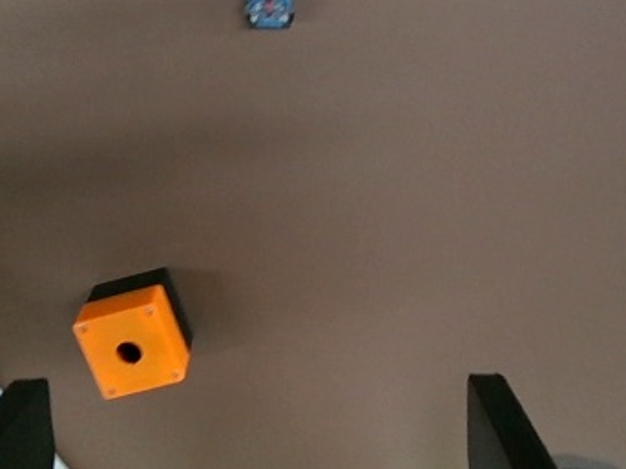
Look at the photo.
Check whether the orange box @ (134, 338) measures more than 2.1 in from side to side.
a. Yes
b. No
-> a.
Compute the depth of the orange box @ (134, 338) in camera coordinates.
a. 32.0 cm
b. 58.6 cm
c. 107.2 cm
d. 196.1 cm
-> b.
